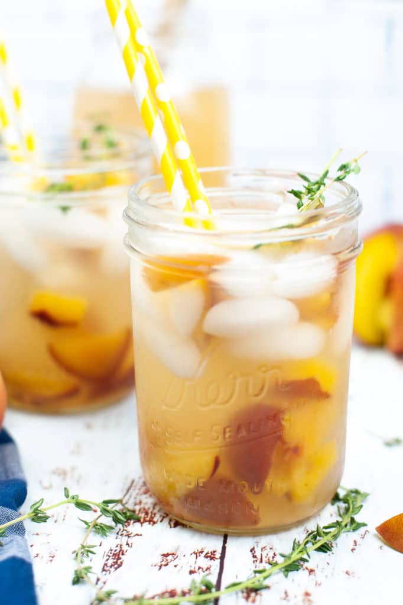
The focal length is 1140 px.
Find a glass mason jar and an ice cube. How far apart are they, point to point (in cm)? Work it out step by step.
Glass mason jar: at (243, 350), depth ~ 40.4 cm
Ice cube: at (280, 343), depth ~ 40.4 cm
Gap in the image plane ~ 1.3 cm
Depth gap = 40.4 - 40.4 = 0.0 cm
Distance = sqrt(gap in the image plane**2 + depth gap**2) = sqrt(1.3**2 + 0.0**2) = 1.3 cm
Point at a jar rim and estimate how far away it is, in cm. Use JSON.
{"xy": [236, 223], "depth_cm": 41.1}
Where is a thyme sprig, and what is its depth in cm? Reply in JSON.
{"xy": [321, 184], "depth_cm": 41.7}
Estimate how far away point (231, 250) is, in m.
0.397
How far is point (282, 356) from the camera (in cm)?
40.6
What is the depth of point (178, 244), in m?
0.405
